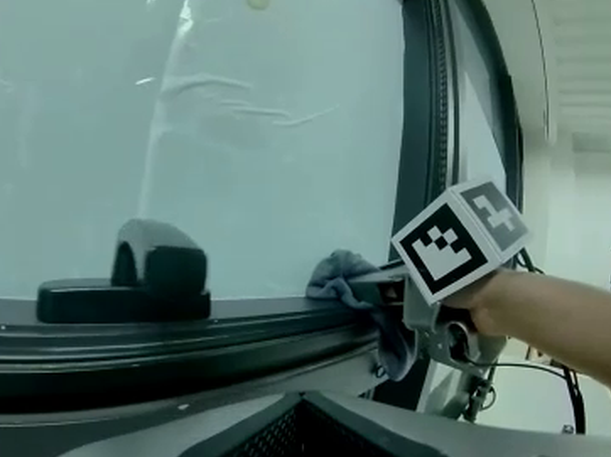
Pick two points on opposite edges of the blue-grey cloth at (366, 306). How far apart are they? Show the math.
Real span: about 16.0 cm
Edges: (322, 262), (416, 356)
Apparent span = sqrt((416 - 322)^2 + (356 - 262)^2) = 133 px
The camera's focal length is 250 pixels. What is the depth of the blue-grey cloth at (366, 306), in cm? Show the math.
Distance = focal length * real span / apparent span = 250 * 16.0 / 133 = 30.1 cm
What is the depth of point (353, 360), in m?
0.270
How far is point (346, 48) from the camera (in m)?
0.306
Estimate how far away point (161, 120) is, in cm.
18.4
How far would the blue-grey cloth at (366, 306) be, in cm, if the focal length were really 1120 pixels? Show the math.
Distance = focal length * real span / apparent span = 1120 * 16.0 / 133 = 134.7 cm
